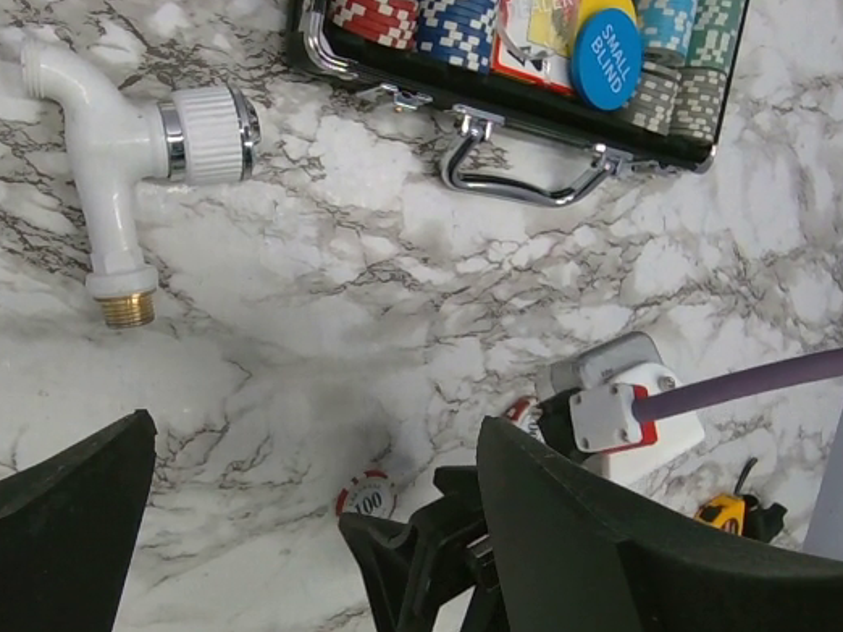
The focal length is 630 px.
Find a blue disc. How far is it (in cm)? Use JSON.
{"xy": [608, 46], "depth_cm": 32.9}
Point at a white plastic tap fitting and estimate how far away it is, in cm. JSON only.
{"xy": [196, 138], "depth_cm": 23.9}
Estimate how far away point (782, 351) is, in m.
0.59
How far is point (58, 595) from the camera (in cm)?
9.8
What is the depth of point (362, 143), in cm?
31.5
